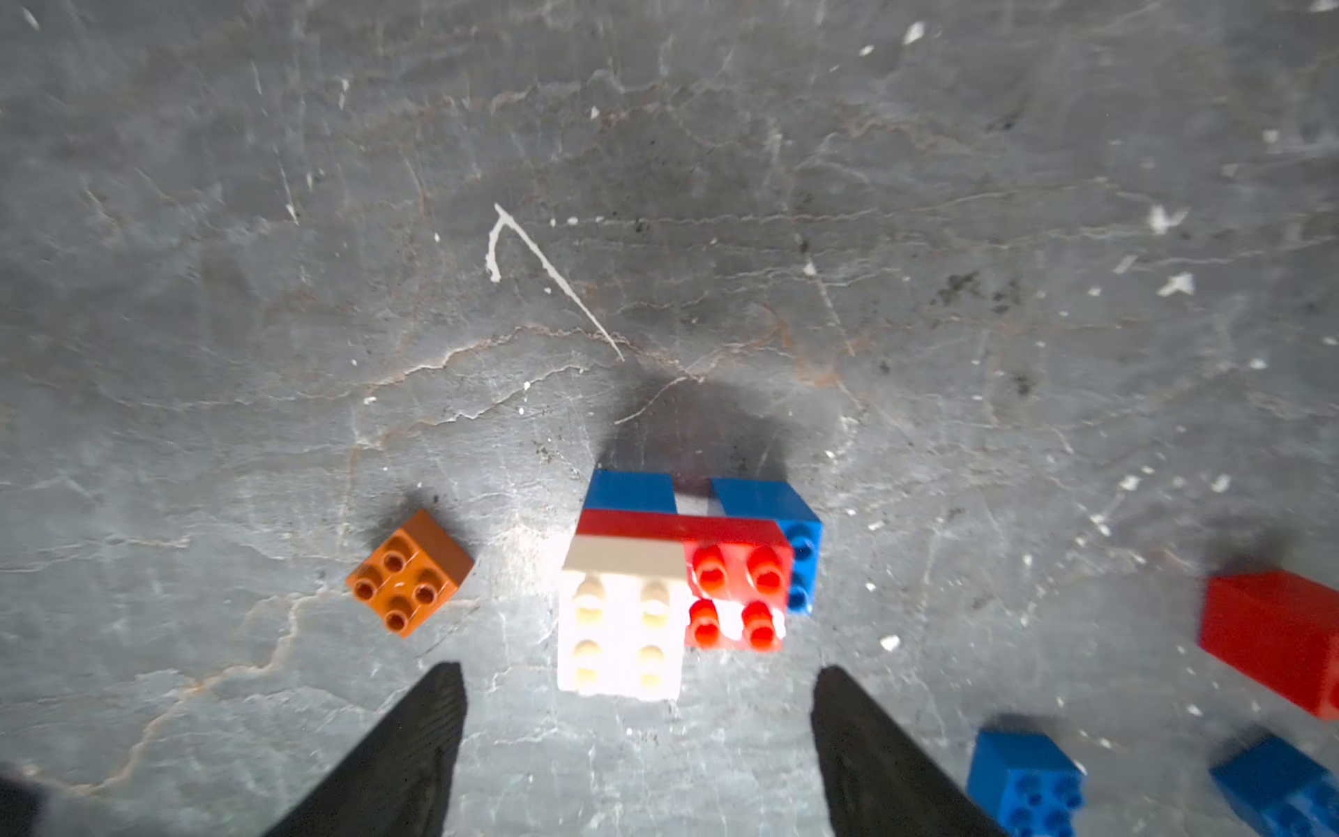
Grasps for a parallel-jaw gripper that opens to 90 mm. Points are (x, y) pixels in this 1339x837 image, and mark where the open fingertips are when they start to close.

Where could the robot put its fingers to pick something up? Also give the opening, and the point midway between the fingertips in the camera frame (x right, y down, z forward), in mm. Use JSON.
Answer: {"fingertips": [[378, 628], [464, 507]], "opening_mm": 61, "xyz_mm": [-89, 55, 184]}

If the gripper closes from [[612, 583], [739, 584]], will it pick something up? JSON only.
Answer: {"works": false, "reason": "too_narrow"}

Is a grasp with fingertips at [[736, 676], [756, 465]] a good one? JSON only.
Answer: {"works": true}

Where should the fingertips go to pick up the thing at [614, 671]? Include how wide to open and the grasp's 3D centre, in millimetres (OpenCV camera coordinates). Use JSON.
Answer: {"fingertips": [[697, 657], [707, 485]], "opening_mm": 54, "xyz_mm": [17, 44, 144]}

